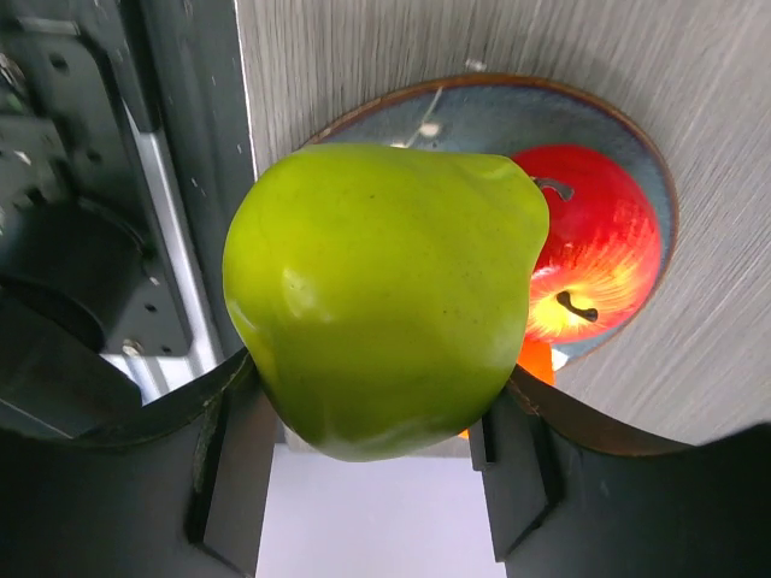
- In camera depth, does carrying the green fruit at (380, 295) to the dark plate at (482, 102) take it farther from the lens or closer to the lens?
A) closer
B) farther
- B) farther
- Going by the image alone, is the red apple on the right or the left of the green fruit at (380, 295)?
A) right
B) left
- A) right
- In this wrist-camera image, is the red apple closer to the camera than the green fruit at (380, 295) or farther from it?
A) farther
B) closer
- A) farther
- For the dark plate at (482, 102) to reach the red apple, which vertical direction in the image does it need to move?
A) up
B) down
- B) down
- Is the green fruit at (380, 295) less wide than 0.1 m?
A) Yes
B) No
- A) Yes
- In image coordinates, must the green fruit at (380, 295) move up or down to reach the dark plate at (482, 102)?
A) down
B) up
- B) up
